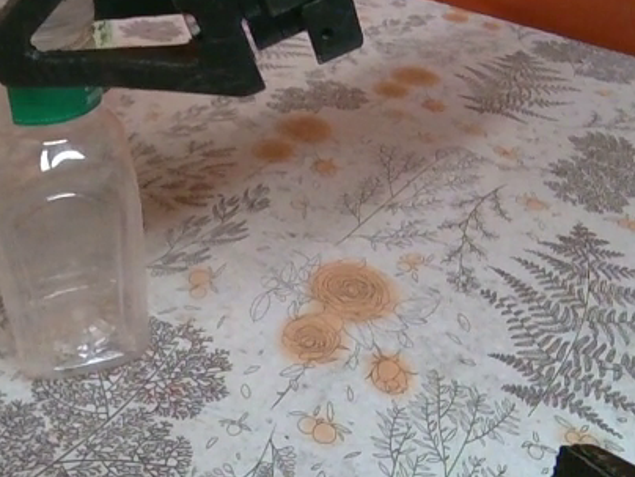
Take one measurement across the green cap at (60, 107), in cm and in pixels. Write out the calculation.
Actual size ~ 2.8 cm
Edge pixels: (10, 107), (96, 107)
Size in pixels = 96 - 10 = 86 px
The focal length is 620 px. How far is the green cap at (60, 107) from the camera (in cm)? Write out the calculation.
Depth = focal length * actual size / size in pixels = 620 * 2.8 / 86 = 20.2 cm
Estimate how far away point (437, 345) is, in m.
0.288
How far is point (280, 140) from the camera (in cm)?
43.0
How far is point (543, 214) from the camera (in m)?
0.374
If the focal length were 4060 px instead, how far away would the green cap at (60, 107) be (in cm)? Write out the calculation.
Depth = focal length * actual size / size in pixels = 4060 * 2.8 / 86 = 132.2 cm
